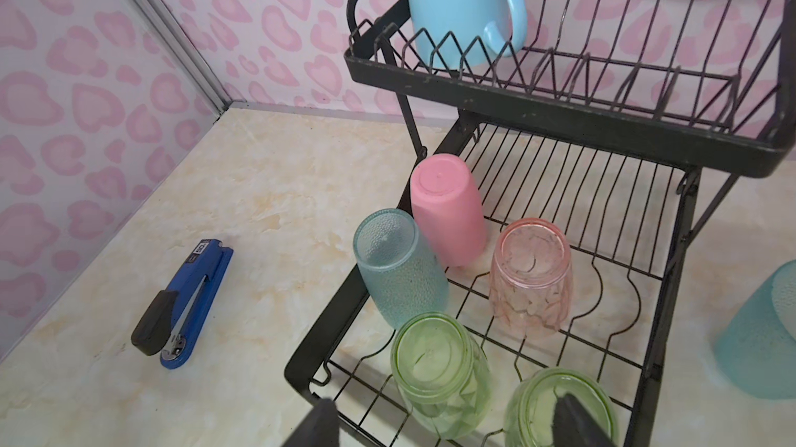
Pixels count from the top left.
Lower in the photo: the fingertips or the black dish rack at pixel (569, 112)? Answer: the fingertips
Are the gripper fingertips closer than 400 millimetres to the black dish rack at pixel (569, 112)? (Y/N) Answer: Y
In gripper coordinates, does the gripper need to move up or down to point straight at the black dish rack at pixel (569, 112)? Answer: up
